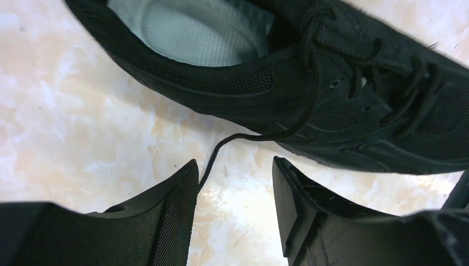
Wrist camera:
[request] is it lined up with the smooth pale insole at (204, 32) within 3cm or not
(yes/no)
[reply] no
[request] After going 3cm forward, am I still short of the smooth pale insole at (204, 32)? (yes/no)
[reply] yes
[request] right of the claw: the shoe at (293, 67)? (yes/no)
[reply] yes
